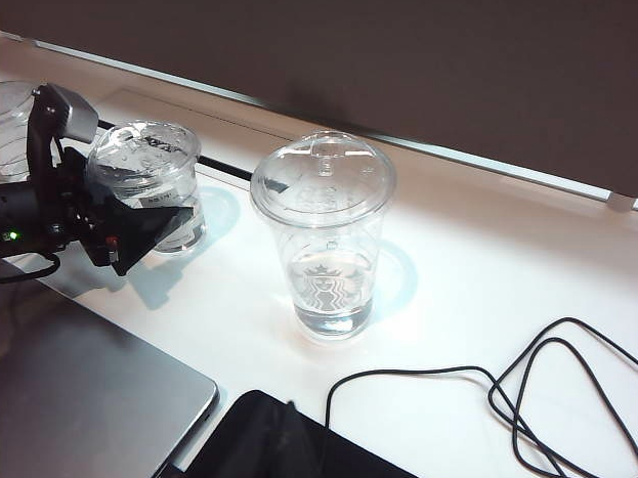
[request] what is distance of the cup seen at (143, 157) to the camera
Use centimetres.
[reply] About 40.4 cm from the camera.
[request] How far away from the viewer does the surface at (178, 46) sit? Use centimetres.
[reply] It's 65.5 cm away.
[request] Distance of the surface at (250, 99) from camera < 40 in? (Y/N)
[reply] Y
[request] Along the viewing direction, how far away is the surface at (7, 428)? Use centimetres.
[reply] 32.8 cm or so.
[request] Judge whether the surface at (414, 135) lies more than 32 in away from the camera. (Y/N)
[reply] N
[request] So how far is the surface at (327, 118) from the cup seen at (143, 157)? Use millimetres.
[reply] About 266 mm, straight-line.
